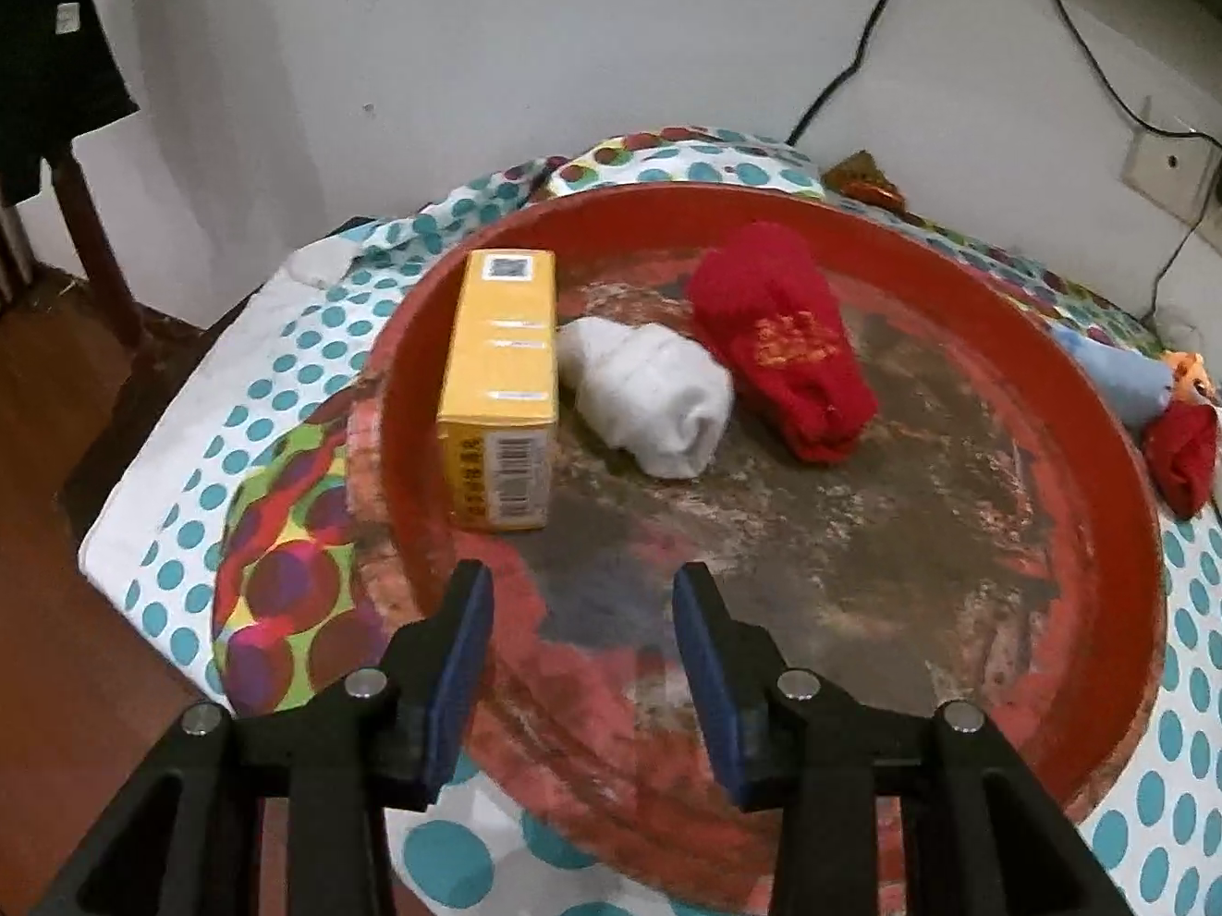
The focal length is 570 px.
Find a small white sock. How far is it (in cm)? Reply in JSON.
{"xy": [653, 396], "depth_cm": 17.8}
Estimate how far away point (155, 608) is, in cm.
28.5
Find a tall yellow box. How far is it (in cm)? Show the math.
Position in the image: (499, 391)
Opposite edges: (442, 389), (556, 389)
Apparent span = 556 - 442 = 114 px
Physical span ~ 3.1 cm
Depth = focal length * physical span / apparent span = 570 * 3.1 / 114 = 15.5 cm
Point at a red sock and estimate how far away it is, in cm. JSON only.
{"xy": [766, 312], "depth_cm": 20.8}
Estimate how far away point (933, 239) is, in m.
0.364
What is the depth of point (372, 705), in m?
0.070
